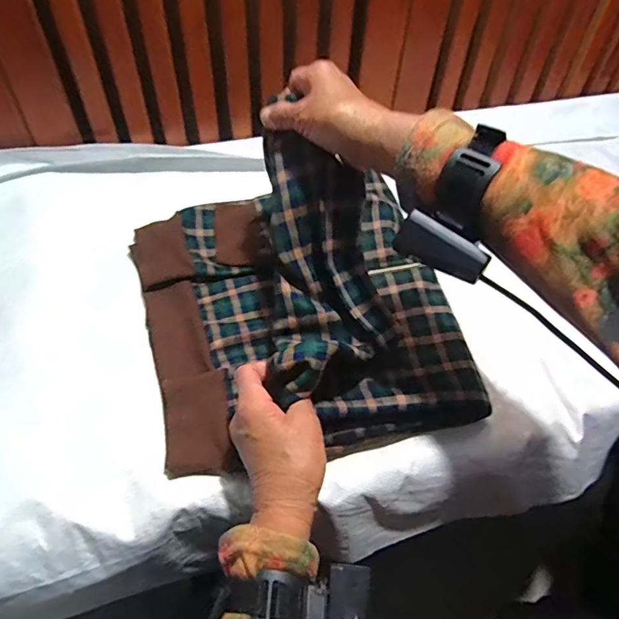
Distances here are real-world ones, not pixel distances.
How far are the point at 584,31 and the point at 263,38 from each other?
1.566ft

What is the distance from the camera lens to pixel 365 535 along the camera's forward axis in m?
0.47

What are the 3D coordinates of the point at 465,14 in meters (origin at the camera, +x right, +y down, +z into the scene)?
(0.201, -0.381, 0.637)

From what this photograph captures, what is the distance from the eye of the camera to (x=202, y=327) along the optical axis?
20.01 inches

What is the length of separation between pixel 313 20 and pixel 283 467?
51.6 cm

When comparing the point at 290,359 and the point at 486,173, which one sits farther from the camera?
the point at 290,359

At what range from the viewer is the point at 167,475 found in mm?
422

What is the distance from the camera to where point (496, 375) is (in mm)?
512

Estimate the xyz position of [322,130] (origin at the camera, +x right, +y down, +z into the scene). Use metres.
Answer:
(0.011, -0.146, 0.396)

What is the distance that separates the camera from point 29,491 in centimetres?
40.2

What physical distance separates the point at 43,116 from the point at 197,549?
52.9 centimetres

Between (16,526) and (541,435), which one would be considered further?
(541,435)

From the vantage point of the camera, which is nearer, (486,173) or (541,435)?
(486,173)

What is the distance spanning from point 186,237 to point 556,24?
59.7 cm

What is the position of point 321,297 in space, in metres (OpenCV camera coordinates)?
(0.011, -0.011, 0.462)

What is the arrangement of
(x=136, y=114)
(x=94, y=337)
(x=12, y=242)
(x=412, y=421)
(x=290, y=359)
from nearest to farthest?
1. (x=290, y=359)
2. (x=412, y=421)
3. (x=94, y=337)
4. (x=12, y=242)
5. (x=136, y=114)

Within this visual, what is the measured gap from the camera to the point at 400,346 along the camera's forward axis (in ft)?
1.60

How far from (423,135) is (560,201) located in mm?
107

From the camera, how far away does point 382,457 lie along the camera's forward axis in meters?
0.47

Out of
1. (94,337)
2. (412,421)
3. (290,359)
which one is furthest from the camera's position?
(94,337)

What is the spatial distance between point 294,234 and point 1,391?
32.3 cm

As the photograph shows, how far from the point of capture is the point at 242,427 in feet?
1.20

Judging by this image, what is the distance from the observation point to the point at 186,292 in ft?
1.75
